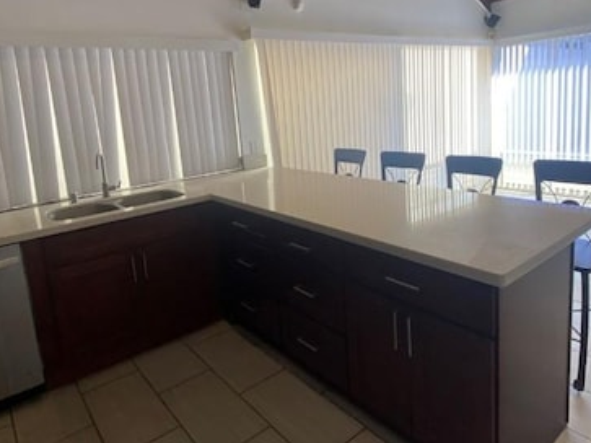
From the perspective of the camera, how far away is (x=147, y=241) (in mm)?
2531

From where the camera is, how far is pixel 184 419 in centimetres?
214

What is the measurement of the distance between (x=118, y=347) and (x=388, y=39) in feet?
12.0

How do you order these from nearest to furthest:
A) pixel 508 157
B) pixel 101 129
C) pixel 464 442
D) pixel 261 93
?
pixel 464 442, pixel 101 129, pixel 261 93, pixel 508 157

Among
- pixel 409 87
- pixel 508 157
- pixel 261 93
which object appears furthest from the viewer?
pixel 508 157

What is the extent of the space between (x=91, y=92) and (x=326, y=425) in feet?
7.80

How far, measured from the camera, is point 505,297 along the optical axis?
1.38m

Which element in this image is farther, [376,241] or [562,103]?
[562,103]

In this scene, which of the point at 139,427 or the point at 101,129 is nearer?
the point at 139,427

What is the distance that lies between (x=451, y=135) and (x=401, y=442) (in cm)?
435

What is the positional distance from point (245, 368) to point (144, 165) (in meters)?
1.57

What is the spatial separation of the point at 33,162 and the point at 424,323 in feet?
7.98

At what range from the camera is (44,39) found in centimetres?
257

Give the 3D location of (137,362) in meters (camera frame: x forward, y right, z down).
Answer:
(2.61, -0.88, 0.77)

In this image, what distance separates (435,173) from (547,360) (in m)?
3.87

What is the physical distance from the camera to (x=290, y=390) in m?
2.26

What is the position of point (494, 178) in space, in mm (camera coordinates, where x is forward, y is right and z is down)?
(2808, 1285, -288)

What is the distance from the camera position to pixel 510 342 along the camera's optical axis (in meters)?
1.45

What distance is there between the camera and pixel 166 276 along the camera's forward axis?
265 cm

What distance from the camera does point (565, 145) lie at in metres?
5.37

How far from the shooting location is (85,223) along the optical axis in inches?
90.5

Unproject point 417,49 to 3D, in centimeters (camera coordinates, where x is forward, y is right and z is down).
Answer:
(478, 139, -196)
